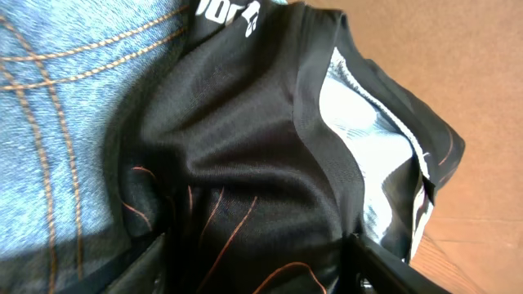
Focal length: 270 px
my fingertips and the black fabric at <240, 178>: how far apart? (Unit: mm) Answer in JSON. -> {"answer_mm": 29}
